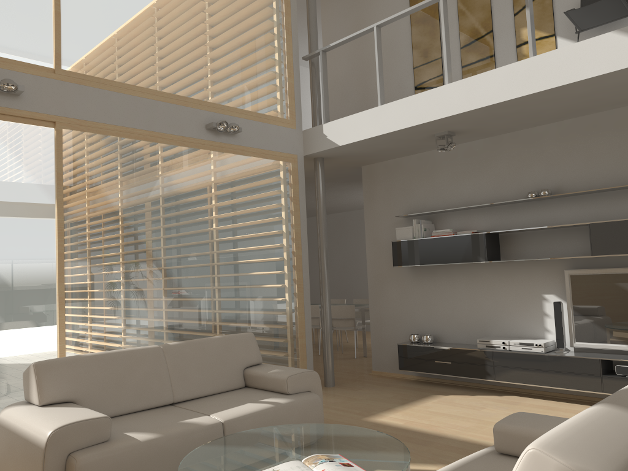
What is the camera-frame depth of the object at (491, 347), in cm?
562.2
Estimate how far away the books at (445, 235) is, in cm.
605.3
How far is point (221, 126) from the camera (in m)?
5.445
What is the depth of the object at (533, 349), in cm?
537.4
